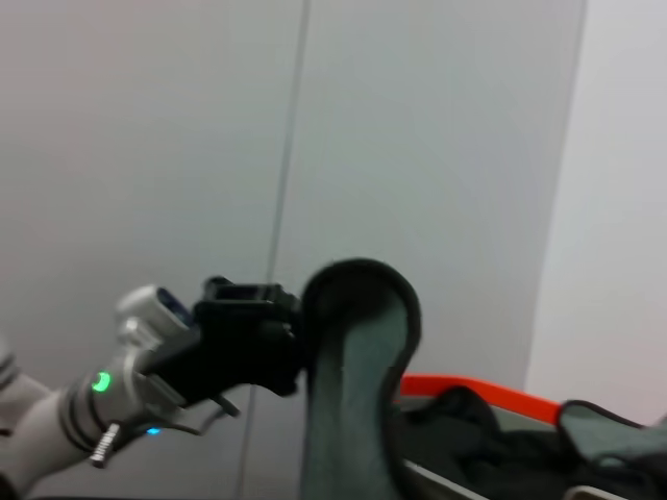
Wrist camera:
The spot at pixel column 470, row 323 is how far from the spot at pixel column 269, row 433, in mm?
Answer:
309 mm
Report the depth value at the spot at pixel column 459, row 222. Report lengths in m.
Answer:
0.858 m
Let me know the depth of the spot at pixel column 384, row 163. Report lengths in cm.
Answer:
81.4 cm
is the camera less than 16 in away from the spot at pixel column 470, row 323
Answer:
no
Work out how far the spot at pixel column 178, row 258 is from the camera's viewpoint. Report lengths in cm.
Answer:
72.2 cm
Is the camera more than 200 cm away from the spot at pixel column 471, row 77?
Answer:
no
